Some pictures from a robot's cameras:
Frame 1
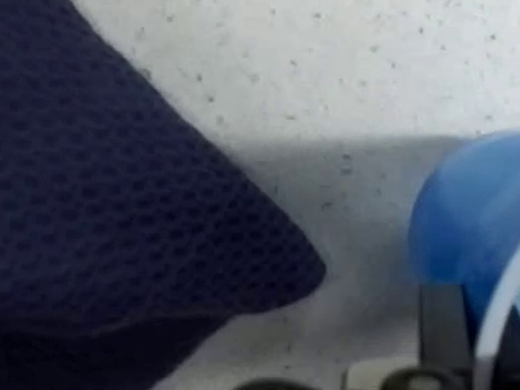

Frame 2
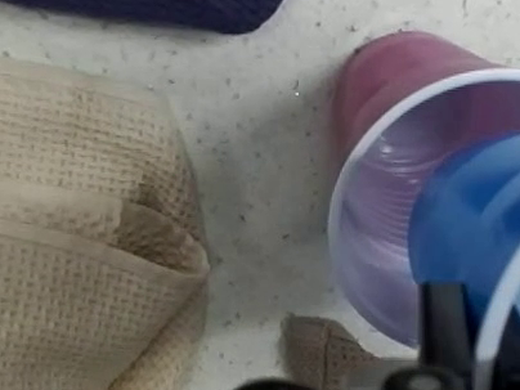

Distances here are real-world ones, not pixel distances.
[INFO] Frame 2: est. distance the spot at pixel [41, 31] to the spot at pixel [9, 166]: 0.05 m
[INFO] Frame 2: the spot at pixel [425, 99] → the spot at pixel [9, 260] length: 0.17 m
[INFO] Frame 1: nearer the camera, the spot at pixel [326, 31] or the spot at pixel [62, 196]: the spot at pixel [62, 196]
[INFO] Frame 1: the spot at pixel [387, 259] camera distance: 0.29 m
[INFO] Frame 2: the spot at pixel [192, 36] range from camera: 0.37 m
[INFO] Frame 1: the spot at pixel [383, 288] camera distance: 0.30 m
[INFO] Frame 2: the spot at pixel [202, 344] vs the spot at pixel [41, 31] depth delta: 0.06 m
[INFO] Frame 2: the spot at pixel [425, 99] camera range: 0.26 m
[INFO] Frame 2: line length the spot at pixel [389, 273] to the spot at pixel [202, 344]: 0.16 m
